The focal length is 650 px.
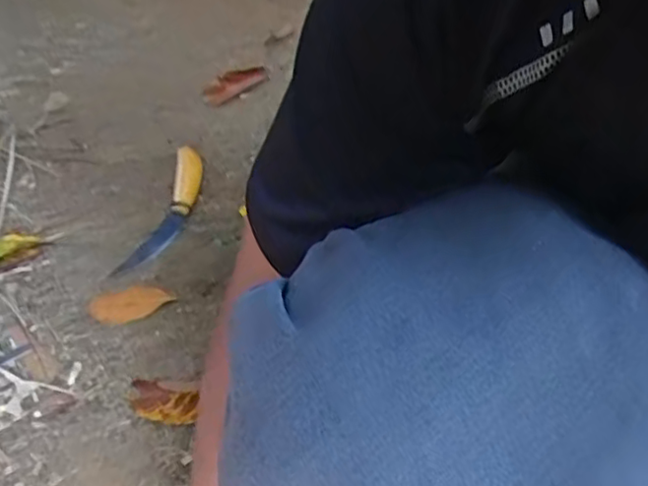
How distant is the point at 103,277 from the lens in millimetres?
801

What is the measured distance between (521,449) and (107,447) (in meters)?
0.561

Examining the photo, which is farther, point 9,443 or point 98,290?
point 98,290

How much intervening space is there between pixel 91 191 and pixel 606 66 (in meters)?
0.834

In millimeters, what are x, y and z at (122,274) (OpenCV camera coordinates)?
(-248, 39, 798)

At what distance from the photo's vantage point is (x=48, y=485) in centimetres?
61.7

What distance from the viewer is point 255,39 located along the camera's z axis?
116.8 centimetres

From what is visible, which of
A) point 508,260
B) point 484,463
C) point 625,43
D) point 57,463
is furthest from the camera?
point 57,463

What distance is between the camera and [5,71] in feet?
3.865

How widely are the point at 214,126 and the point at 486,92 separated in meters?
0.789

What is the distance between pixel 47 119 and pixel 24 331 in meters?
0.442

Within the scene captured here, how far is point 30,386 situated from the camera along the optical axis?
67.4 centimetres

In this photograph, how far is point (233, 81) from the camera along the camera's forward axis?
41.61 inches

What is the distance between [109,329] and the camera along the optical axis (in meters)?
0.746

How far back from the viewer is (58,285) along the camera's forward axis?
785 mm

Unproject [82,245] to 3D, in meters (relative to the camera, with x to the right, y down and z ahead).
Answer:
(-0.316, 0.003, 0.848)

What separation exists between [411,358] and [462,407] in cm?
1.9

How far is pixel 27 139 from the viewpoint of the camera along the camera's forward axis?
3.356ft

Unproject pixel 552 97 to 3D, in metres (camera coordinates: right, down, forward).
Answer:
(0.078, -0.050, 0.222)

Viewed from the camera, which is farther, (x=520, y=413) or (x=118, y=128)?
(x=118, y=128)

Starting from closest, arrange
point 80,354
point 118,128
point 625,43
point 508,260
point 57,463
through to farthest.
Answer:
point 625,43, point 508,260, point 57,463, point 80,354, point 118,128

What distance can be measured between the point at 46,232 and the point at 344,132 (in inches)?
26.82
